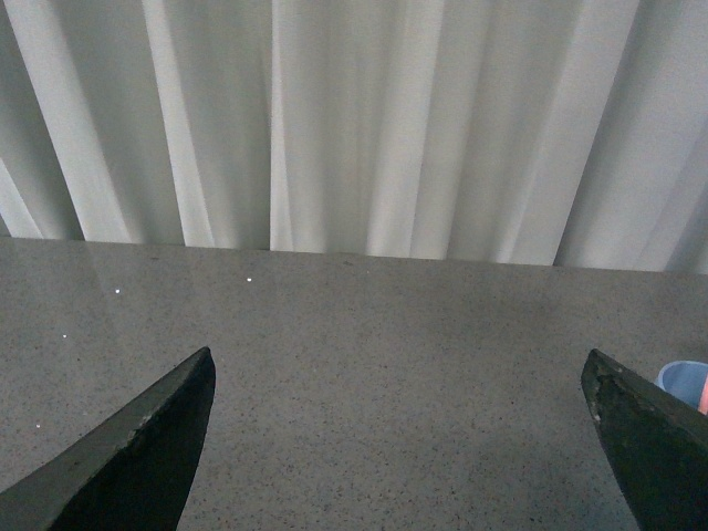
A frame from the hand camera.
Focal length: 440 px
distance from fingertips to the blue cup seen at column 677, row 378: 36.2 cm
